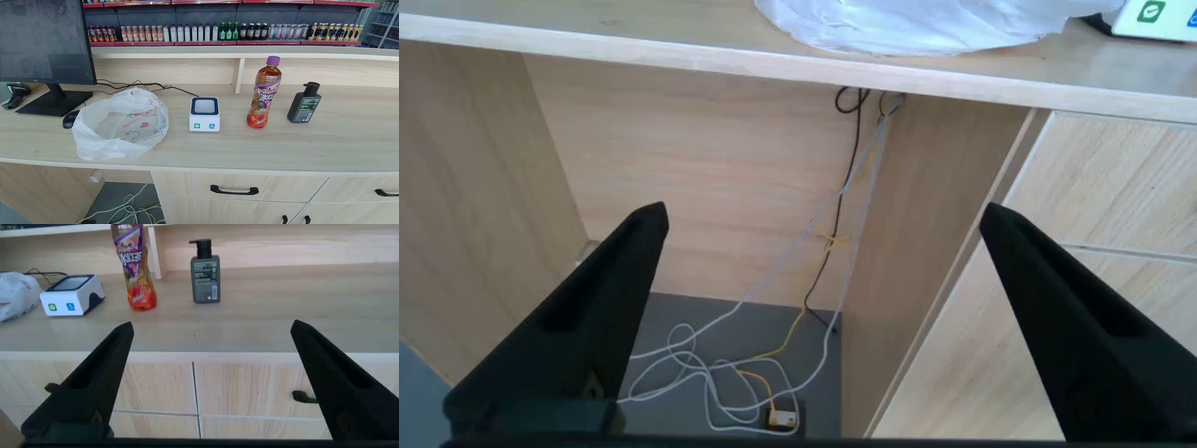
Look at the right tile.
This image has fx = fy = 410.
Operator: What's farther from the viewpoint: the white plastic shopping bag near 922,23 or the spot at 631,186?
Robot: spot at 631,186
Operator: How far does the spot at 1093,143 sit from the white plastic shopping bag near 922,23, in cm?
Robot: 15.0
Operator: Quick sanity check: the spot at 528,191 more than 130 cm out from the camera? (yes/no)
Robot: no
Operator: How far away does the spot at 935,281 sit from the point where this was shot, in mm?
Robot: 500
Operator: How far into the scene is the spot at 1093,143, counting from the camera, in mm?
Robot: 297
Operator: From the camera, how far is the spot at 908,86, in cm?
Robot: 28.8
